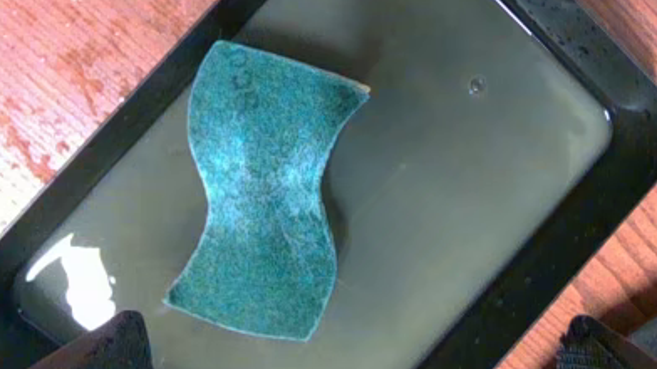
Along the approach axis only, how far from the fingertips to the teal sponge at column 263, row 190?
12.4 centimetres
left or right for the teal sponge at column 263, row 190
left
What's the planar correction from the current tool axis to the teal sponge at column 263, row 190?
left: 3.7 centimetres / down: 4.2 centimetres
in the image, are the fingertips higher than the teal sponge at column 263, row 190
no
